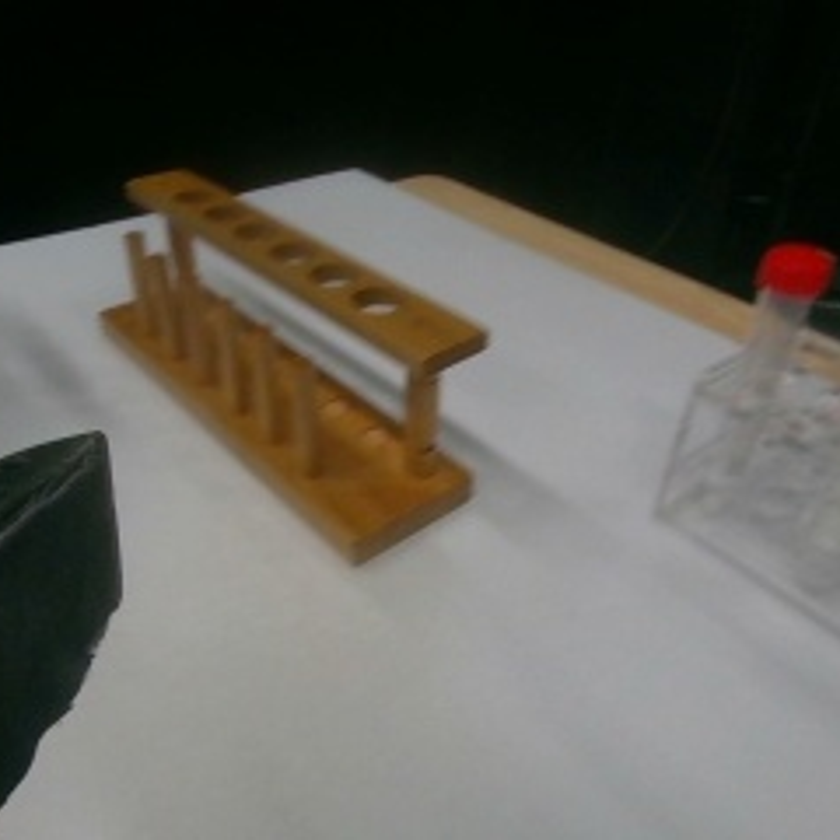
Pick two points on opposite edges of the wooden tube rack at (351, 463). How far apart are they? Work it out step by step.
Physical size ≈ 10.1 cm
Opposite edges: (236, 454), (341, 257)
Apparent size = √((341 − 236)² + (454 − 257)²) = 223 px
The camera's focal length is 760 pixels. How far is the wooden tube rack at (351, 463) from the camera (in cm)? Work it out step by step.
Depth = focal length × physical size / apparent size = 760 × 10.1 / 223 = 34.4 cm
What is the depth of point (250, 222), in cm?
37.3
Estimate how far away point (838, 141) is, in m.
1.544
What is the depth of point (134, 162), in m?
1.177
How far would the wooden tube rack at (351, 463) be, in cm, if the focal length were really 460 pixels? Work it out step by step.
Depth = focal length × physical size / apparent size = 460 × 10.1 / 223 = 20.8 cm
